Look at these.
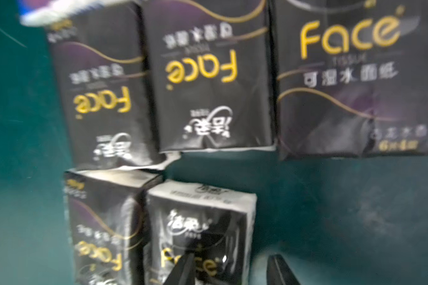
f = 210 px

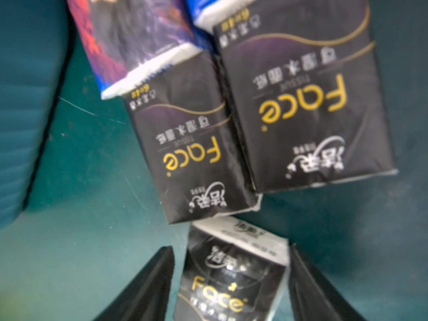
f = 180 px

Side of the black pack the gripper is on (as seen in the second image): left
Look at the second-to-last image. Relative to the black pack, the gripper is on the left.
